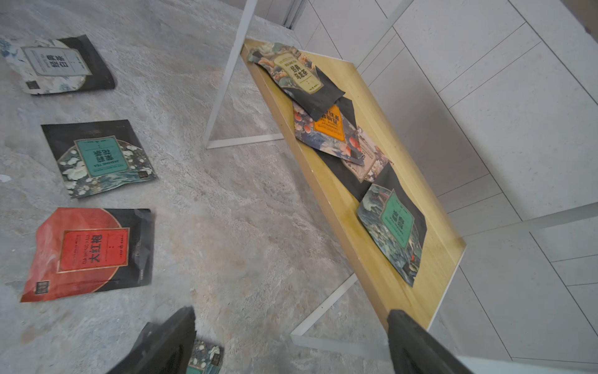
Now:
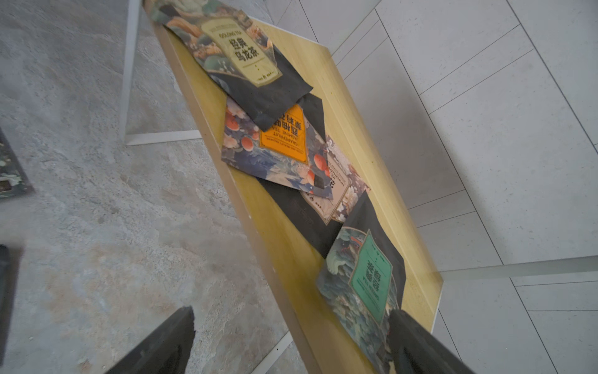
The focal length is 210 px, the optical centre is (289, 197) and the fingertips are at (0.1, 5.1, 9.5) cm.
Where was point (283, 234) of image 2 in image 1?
[333, 184]
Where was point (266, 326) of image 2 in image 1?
[312, 288]
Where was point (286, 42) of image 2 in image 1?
[322, 63]
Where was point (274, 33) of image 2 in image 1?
[314, 58]
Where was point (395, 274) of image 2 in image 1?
[417, 224]
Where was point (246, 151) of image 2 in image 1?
[307, 132]
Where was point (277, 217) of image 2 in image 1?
[328, 173]
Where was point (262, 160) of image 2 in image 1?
[317, 138]
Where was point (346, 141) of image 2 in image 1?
[373, 131]
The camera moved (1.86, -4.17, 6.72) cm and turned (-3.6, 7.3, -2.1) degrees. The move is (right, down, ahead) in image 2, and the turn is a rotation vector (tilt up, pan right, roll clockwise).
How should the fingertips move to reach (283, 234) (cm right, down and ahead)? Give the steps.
In image 1: (333, 184)
Lens distortion: small, but non-square pixels can throw off triangulation
Depth ≈ 12.1 cm
Right of the camera ≈ -0.4 cm
Down from the camera ≈ 1.9 cm
From the fingertips = (right, down, depth) - fingertips = (-0.4, 1.9, 12.1) - (0.1, 5.1, 9.5) = (-0.5, -3.2, 2.6) cm
Would the fingertips close on that exact spot? no
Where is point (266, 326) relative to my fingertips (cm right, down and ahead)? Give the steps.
In image 1: (312, 288)
Lens distortion: small
Corrected for the turn = (312, 288) rotated by (3.6, -7.3, 2.1) degrees = (282, 273)
Shift in y = 273 - 326 = -53 px
Pixels from centre = 273 - 197 = 76 px
Depth = (focal length × move down - pixels from centre × move ahead) / shift = (210 × (-4.17) - 76 × 6.72) / (-53) = (-875.7 - 510.72) / (-53) = -1386.42 / (-53) = 26.2 cm
Right of the camera ≈ -2.9 cm
Down from the camera ≈ 14.9 cm
From the fingertips = (right, down, depth) - fingertips = (-2.9, 14.9, 26.2) - (0.1, 5.1, 9.5) = (-3.0, 9.8, 16.7) cm
Would the fingertips close on that exact spot? no
